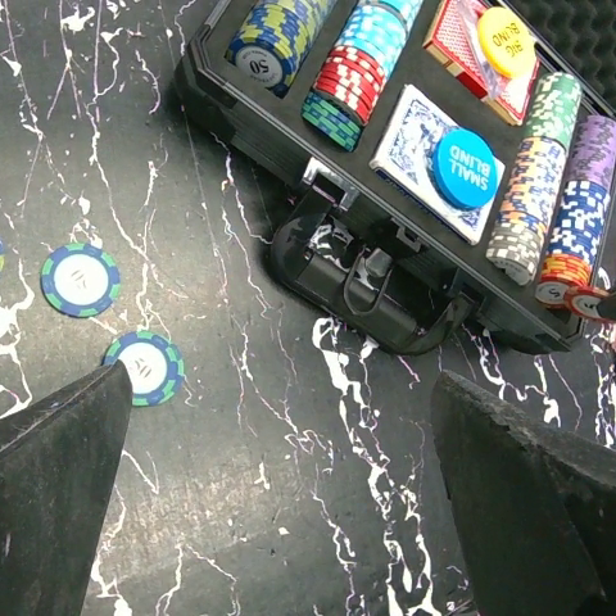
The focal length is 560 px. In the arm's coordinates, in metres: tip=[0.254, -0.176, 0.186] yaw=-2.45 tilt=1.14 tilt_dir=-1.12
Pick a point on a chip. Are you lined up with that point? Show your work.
Chip: pixel (149, 356)
Going straight down, the gripper lands at: (128, 402)
Offset right in the picture: about 0.008 m
Offset up in the picture: about 0.025 m
Picture right, in the arm's axes = (cos(yaw), sin(yaw)) = (cos(-2.45), sin(-2.45)) = (-0.770, -0.638)
Picture up, in the arm's axes = (-sin(yaw), cos(yaw)) = (0.638, -0.770)
Move = offset right * picture right + offset up * picture up = 0.008 * (-0.770, -0.638) + 0.025 * (0.638, -0.770) = (0.010, -0.024) m
Goal = tip + move = (0.254, -0.176) + (0.010, -0.024) = (0.264, -0.200) m
Distance to move = sqrt(0.010^2 + (-0.024)^2) = 0.026 m
Lined up (within 0.02 m)? 0.026 >= 0.02, so no
